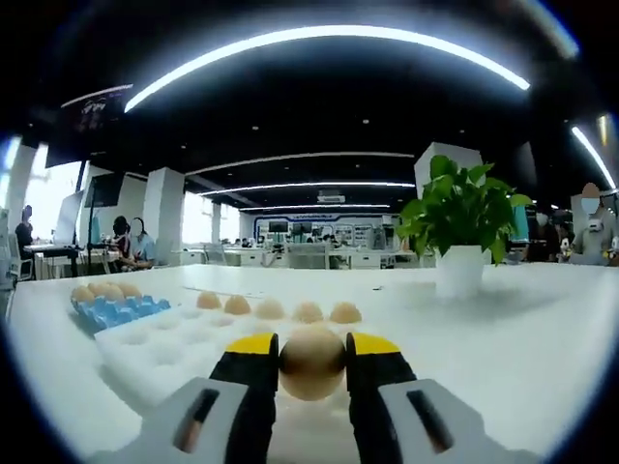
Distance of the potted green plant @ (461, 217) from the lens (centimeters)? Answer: Approximately 35.9 cm.
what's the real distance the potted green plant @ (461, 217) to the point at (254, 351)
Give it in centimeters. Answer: Just about 46.2 cm.
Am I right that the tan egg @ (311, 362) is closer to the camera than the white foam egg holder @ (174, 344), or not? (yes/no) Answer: Yes
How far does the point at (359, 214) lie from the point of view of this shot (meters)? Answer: 5.315 m or so.
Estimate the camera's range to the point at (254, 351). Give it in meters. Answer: The camera is 0.079 m from the point at (254, 351).
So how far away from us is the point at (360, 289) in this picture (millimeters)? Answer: That's 572 mm.
